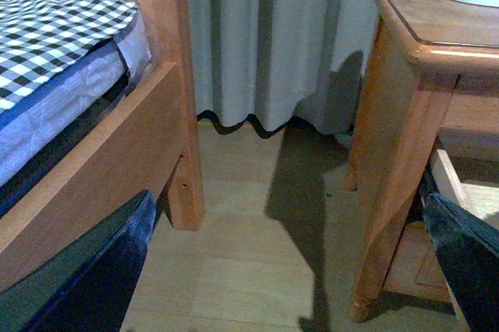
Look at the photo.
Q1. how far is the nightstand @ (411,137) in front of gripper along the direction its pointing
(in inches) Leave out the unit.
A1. 10.0

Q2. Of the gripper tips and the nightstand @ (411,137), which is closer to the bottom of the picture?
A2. the gripper tips

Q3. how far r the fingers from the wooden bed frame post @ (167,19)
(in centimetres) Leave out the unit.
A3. 44.4

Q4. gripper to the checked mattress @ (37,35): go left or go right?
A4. left

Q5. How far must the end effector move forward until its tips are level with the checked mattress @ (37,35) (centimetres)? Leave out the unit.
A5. 25.6

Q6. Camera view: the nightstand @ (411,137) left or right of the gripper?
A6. right

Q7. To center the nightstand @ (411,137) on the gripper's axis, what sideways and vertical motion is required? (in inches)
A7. 6.6 right, 5.0 down

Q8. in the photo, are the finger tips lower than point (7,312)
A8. no

